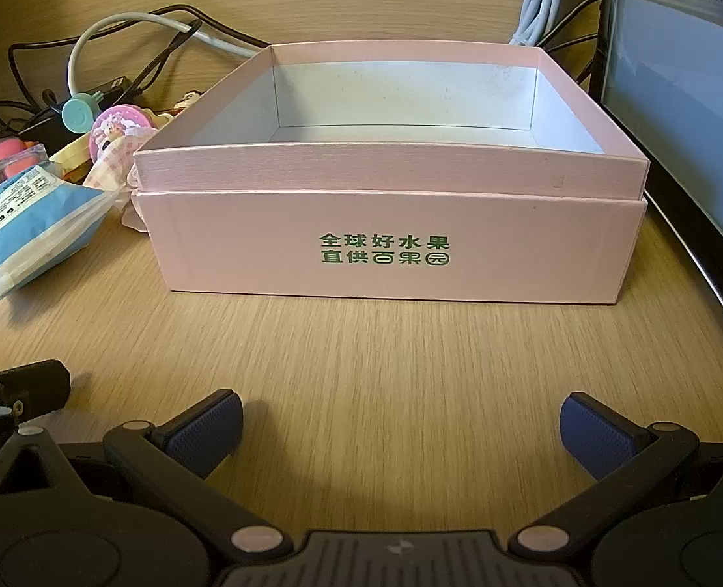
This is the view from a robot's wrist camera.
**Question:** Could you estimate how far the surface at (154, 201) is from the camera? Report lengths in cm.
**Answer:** 16.1 cm.

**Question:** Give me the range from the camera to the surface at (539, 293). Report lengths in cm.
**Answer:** 17.5 cm.

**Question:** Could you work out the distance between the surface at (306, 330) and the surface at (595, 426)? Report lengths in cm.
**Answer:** 10.5 cm.

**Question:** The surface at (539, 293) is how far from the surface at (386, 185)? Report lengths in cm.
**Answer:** 7.4 cm.

